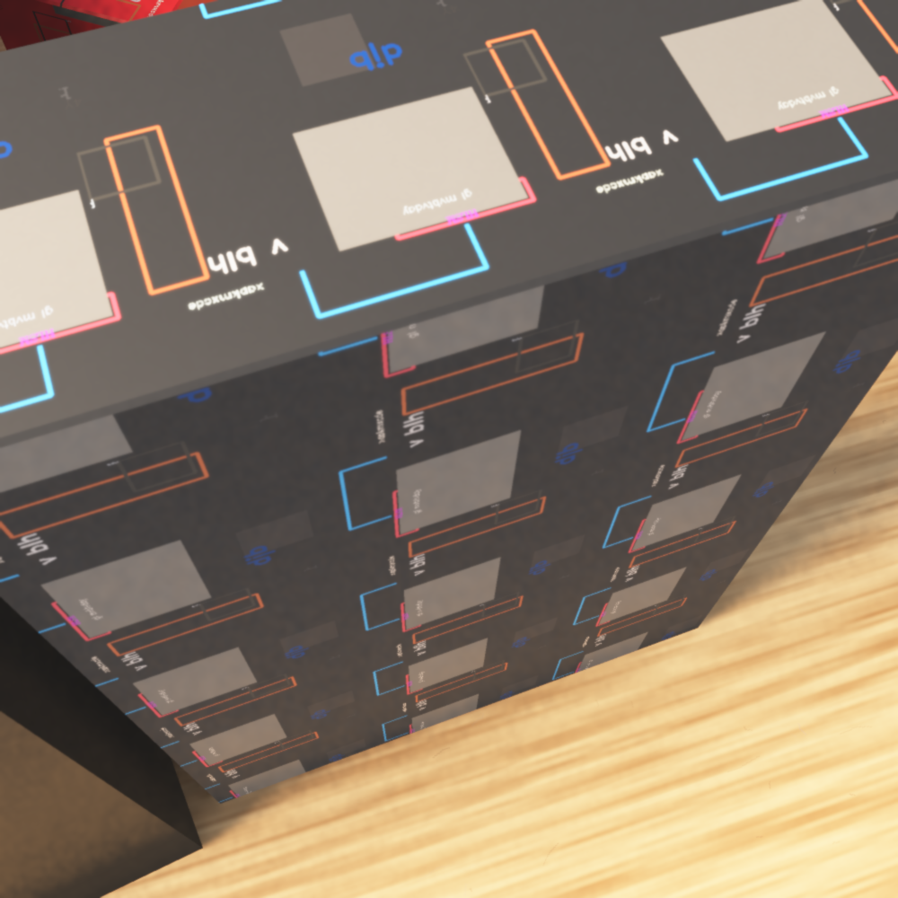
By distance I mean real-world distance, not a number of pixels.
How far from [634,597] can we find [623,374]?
12.8cm

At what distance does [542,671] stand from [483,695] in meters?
0.019

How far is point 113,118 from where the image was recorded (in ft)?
0.469

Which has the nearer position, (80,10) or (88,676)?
(88,676)

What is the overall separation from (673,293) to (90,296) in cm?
7.5

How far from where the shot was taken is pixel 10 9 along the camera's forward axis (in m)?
0.363

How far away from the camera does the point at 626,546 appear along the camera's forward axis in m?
0.238

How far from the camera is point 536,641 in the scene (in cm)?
28.2

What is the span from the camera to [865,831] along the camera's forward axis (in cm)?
31.3

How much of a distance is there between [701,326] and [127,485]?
8.4cm

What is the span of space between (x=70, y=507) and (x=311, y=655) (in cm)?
9.6

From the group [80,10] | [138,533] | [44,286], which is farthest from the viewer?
[80,10]

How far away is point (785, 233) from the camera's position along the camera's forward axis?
0.470 ft

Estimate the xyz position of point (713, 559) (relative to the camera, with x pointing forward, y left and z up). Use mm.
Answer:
(274, -67, -28)

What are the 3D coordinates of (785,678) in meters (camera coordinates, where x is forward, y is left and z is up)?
(0.333, -0.104, -0.071)

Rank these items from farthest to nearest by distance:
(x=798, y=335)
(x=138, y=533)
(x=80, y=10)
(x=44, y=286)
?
1. (x=80, y=10)
2. (x=798, y=335)
3. (x=138, y=533)
4. (x=44, y=286)

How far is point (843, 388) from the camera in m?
0.201

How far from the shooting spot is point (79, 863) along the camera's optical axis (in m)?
0.260

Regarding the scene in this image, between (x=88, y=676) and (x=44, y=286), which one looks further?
(x=88, y=676)

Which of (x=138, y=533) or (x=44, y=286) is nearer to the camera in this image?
(x=44, y=286)

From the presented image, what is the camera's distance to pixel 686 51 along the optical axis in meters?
0.150

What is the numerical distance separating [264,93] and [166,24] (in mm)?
19

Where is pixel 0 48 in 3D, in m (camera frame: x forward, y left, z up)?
(0.449, 0.186, 0.167)
